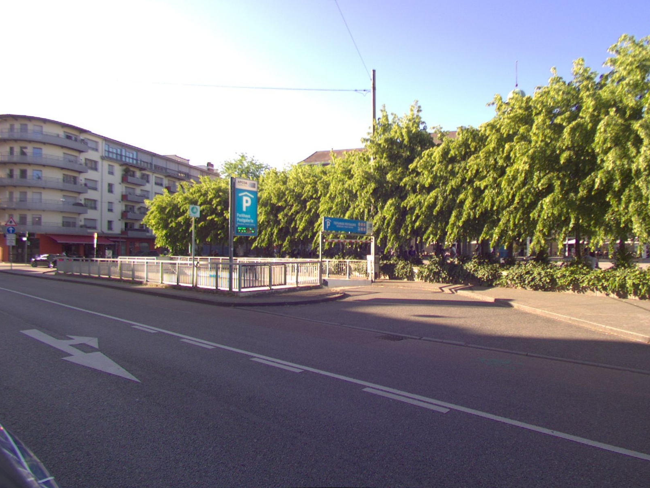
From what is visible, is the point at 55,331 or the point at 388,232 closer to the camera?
the point at 55,331

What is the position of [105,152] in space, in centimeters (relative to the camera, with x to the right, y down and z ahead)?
(-3318, -1343, 6206)

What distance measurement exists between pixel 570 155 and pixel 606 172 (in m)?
1.48

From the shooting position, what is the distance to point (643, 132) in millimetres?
10044

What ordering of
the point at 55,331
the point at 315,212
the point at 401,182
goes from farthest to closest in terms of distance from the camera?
the point at 315,212 → the point at 401,182 → the point at 55,331

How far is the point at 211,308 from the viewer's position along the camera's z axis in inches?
474

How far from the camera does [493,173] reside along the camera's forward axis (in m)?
15.2

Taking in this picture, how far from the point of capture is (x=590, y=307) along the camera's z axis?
405 inches

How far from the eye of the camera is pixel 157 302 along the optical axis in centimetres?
1353

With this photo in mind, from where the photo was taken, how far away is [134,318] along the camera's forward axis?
9772mm

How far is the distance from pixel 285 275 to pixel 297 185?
48.0 feet

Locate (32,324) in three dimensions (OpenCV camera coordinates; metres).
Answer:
(-6.10, 1.63, 8.64)

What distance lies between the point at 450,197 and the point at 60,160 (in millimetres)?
56578

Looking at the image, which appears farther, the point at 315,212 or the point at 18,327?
the point at 315,212

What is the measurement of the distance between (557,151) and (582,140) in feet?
3.20

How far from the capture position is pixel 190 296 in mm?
14091

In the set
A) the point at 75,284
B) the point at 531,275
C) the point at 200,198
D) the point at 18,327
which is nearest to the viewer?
the point at 18,327

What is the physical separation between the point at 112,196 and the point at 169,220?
34235 millimetres

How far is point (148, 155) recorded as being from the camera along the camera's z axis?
7013cm

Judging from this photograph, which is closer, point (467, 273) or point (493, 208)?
point (493, 208)

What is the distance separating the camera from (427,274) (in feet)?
59.7

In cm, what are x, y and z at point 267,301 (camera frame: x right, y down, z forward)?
(-174, 170, 1234)

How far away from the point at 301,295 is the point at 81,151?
5563 centimetres
